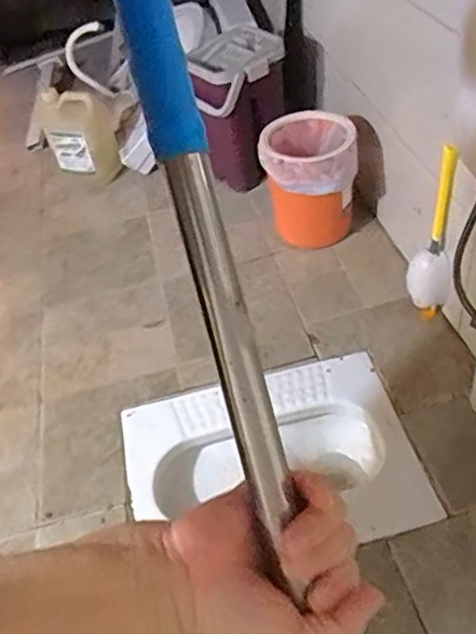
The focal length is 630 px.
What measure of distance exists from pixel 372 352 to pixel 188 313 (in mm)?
452

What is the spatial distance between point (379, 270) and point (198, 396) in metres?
0.568

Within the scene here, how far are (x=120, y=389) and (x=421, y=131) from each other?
813mm

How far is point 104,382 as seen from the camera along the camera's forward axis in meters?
1.370

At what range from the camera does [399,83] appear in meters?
1.267

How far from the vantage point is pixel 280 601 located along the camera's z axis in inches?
13.28

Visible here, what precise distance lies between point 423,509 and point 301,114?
3.057 ft

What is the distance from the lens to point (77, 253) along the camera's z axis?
1695 millimetres

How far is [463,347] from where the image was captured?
1.289 meters

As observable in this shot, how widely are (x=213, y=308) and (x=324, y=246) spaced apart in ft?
4.255

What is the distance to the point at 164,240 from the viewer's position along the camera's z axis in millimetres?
1833

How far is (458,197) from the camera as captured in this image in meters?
1.132

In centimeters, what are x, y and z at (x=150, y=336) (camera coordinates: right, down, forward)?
(-20.1, 4.5, 146.3)

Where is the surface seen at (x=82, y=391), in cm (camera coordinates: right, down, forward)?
(-33.0, 15.8, 136.2)

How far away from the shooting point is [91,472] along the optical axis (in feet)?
4.063

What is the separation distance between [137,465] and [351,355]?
493 millimetres

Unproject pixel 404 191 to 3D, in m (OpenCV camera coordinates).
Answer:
(0.380, -0.288, 1.412)

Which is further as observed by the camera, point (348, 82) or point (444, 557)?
point (348, 82)

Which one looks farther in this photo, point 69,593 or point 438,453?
point 438,453

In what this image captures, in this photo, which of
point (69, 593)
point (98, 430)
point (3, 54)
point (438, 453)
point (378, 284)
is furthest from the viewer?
point (3, 54)

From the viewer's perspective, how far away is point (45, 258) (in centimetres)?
169.4

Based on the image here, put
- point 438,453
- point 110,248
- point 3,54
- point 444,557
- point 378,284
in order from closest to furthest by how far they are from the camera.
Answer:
point 444,557 → point 438,453 → point 378,284 → point 110,248 → point 3,54

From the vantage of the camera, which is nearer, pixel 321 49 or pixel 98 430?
pixel 98 430
